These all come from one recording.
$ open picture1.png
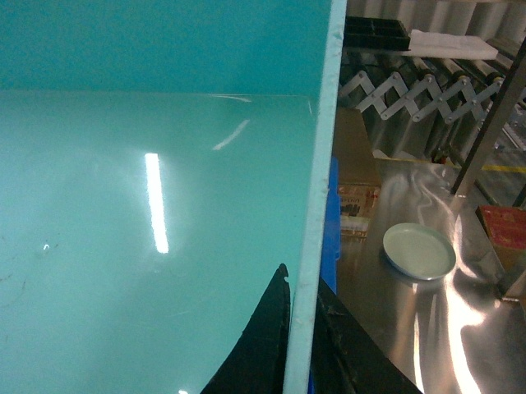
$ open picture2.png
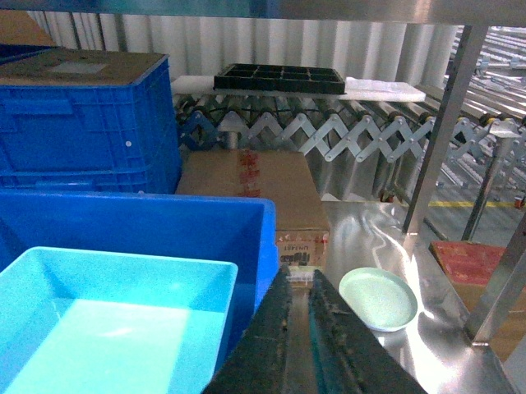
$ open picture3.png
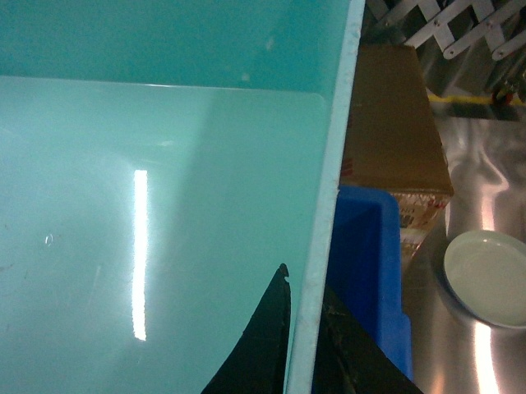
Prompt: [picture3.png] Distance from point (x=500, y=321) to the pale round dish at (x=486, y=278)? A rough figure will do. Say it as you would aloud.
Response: eight centimetres

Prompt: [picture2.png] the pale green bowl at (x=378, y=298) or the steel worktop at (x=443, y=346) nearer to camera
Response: the steel worktop

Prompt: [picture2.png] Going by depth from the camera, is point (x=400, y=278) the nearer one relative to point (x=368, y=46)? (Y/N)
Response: Y

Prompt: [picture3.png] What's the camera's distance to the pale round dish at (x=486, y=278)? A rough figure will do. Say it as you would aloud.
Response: sixty-one centimetres

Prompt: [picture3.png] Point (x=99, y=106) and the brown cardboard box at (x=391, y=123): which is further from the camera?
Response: the brown cardboard box at (x=391, y=123)

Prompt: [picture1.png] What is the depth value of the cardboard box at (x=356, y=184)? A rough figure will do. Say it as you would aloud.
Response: eighty-two centimetres

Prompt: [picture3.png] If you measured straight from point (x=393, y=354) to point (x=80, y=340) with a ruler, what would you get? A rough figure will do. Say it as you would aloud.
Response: nineteen centimetres

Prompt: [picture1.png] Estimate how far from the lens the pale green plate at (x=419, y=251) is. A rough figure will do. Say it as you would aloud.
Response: eighty-seven centimetres

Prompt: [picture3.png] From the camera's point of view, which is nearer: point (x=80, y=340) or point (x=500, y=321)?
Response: point (x=80, y=340)

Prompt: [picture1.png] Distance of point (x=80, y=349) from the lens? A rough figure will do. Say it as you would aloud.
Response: sixteen centimetres

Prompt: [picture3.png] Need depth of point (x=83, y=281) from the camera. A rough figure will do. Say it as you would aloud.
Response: seventeen centimetres

